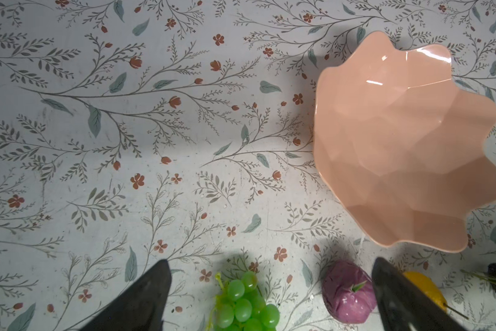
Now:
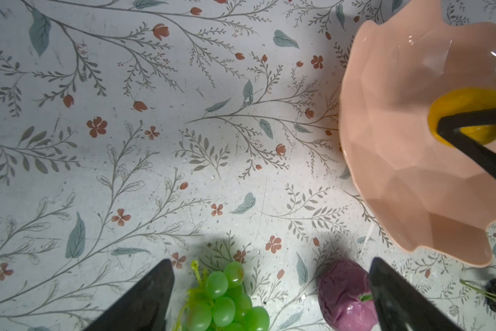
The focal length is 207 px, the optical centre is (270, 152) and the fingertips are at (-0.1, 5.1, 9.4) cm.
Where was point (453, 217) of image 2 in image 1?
[434, 211]
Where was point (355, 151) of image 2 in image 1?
[335, 167]
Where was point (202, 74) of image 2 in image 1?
[208, 127]
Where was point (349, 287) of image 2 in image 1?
[343, 282]
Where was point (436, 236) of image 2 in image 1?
[416, 230]
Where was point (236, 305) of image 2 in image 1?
[252, 304]
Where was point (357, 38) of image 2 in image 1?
[319, 81]
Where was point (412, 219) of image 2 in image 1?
[395, 218]
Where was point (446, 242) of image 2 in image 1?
[426, 234]
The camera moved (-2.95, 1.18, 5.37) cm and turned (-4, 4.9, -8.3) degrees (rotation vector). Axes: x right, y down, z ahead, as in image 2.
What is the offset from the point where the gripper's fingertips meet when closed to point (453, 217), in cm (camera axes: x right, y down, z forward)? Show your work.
Match in image 1: (434, 211)
Lens distortion: small
With the camera's turn undone = (434, 211) rotated by (4, -4.9, 8.3) degrees = (396, 213)
Shift in x = 396 − 453 = -57 px
Pixels from centre = 396 − 270 = 126 px
Depth = (focal length × move right − pixels from centre × move ahead) ÷ shift = (207 × (-2.95) − 126 × 5.37) ÷ (-57) = (-610.65 − 676.62) ÷ (-57) = -1287.27 ÷ (-57) = 22.6 cm
Right of the camera ≈ 20.1 cm
Down from the camera ≈ 6.7 cm
From the fingertips = (right, down, depth) − fingertips = (20.1, 6.7, 22.6) − (-0.1, 5.1, 9.4) = (20.2, 1.6, 13.2) cm
Would closing now pinch that exact spot? no
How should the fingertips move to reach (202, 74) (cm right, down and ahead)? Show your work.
Match in image 1: (208, 127)
Lens distortion: small, but non-square pixels can throw off triangulation
Depth ≈ 21.4 cm
Right of the camera ≈ -7.0 cm
Down from the camera ≈ -7.5 cm
From the fingertips = (right, down, depth) − fingertips = (-7.0, -7.5, 21.4) − (-0.1, 5.1, 9.4) = (-6.9, -12.6, 12.0) cm
Would closing now pinch that exact spot? no
